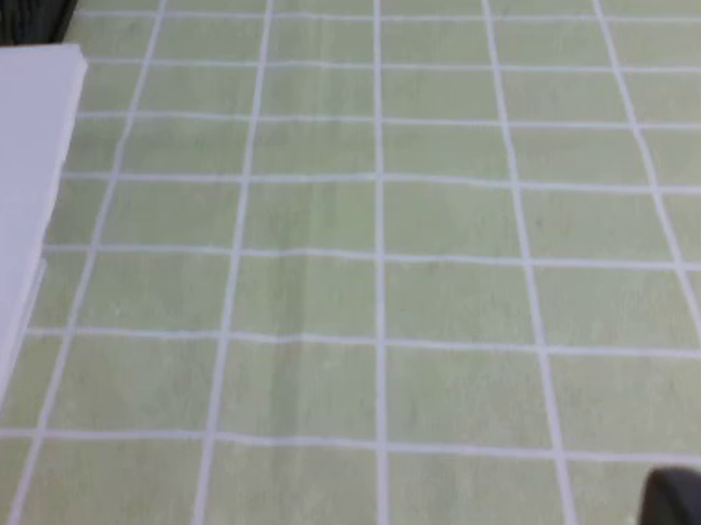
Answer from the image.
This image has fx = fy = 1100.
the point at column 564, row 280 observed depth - 14 inches
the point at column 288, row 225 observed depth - 14 inches
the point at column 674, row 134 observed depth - 16 inches
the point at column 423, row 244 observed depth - 14 inches
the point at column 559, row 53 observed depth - 18 inches
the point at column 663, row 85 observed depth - 17 inches
